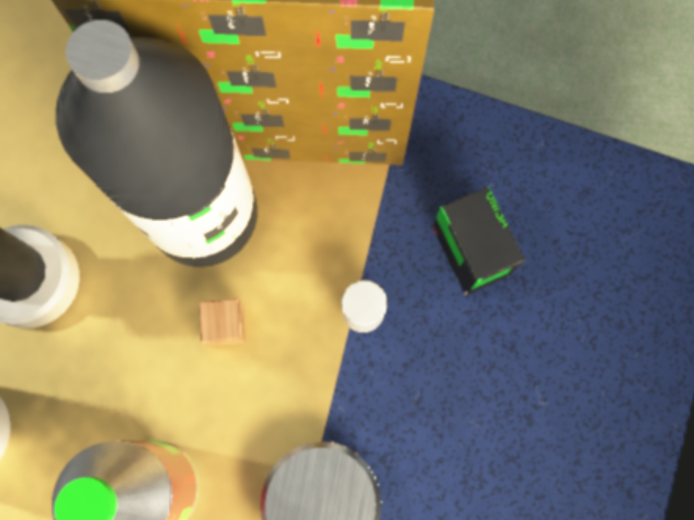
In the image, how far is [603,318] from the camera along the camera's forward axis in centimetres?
70.5

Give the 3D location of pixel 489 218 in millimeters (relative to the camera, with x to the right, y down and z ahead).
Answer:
(103, -30, 650)

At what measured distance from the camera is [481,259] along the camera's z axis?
644mm

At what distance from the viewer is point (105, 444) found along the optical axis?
56.0 cm

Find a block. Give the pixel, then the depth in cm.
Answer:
(221, 321), 67.3 cm

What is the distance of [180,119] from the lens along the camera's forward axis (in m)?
0.467

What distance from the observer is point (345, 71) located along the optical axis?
0.542 m

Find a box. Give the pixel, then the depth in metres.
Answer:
(268,13), 0.469 metres

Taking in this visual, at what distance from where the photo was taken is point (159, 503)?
0.550 metres

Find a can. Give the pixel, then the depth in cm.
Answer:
(320, 505), 64.4 cm

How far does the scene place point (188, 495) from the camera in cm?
63.4

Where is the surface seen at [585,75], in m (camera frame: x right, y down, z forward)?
(0.427, -0.329, 1.587)

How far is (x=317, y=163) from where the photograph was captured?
2.387ft

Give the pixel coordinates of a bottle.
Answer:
(122, 497)
